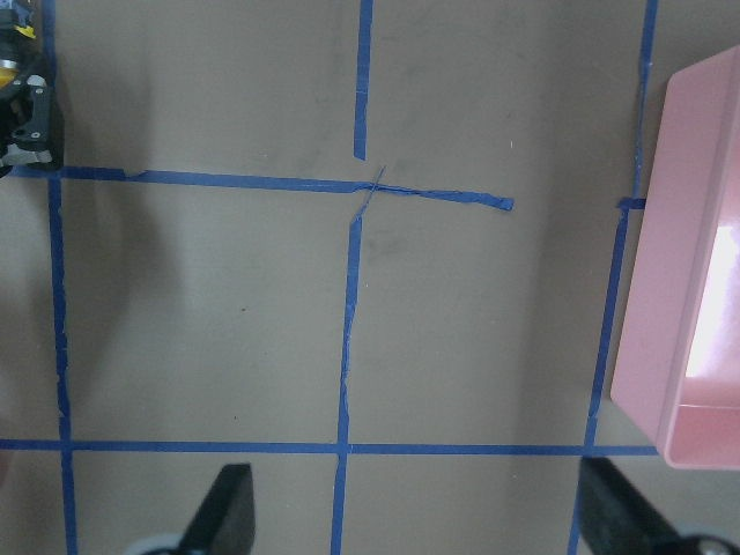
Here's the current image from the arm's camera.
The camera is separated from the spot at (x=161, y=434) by 0.476 meters.
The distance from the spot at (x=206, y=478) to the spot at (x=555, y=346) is 0.341 meters.
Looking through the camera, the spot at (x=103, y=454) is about 0.476 meters away.
